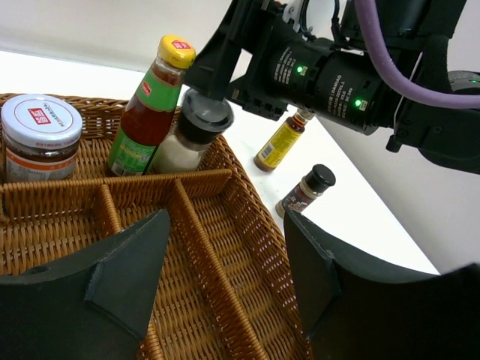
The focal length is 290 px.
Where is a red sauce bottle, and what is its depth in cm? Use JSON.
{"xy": [145, 121], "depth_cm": 29.6}
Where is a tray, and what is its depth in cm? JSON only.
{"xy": [226, 303], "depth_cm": 29.1}
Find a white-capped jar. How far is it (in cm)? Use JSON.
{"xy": [40, 125], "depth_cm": 25.1}
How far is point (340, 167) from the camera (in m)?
0.707
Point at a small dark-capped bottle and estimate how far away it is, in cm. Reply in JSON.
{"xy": [320, 179], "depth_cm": 42.5}
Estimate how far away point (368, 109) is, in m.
0.213
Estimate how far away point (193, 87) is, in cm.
29.3
